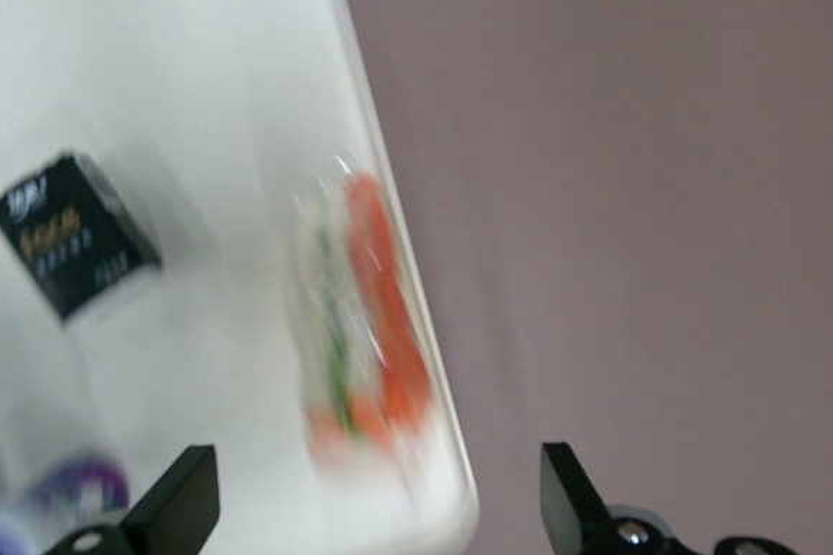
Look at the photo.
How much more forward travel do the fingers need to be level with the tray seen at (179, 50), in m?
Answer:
approx. 0.178 m
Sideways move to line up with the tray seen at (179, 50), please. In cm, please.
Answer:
left 12.8 cm
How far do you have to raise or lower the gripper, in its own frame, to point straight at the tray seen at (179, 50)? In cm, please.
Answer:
up 15.1 cm
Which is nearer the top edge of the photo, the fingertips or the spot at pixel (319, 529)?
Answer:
the fingertips
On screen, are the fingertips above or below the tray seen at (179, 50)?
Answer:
below
